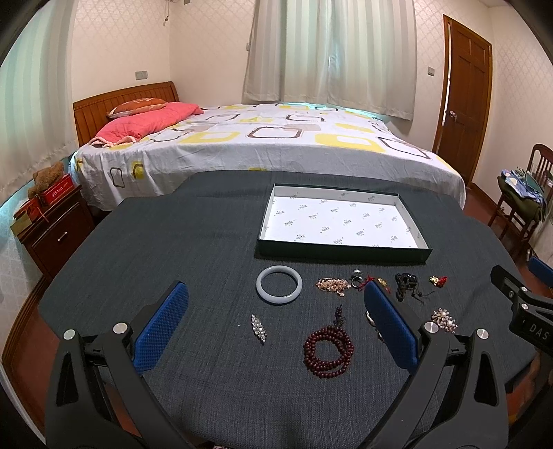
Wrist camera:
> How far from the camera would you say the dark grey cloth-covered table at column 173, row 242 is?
38.9 cm
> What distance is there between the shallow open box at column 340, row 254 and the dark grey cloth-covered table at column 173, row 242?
31.7 cm
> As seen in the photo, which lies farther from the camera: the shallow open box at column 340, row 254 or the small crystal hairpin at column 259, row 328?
The shallow open box
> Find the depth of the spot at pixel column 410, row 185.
64.0 cm
